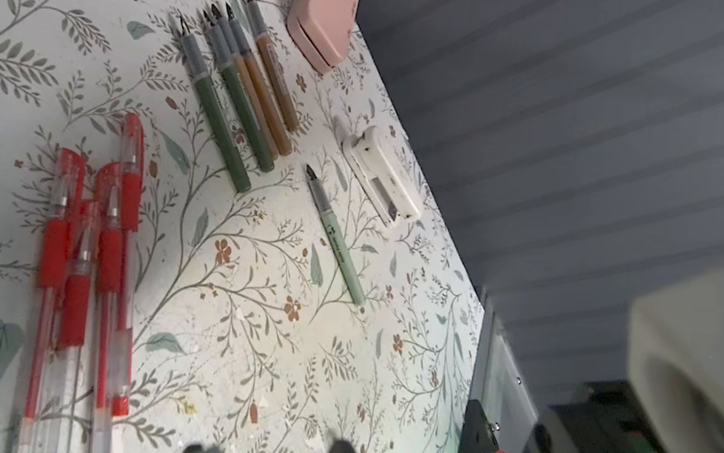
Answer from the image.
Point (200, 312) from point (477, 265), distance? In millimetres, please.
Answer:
567 millimetres.
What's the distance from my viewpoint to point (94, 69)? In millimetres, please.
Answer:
251 millimetres.
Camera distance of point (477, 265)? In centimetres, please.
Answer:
79.1 centimetres.
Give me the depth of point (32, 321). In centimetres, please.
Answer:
19.5 centimetres.
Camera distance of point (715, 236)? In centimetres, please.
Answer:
68.9 centimetres.
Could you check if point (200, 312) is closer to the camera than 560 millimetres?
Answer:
Yes.
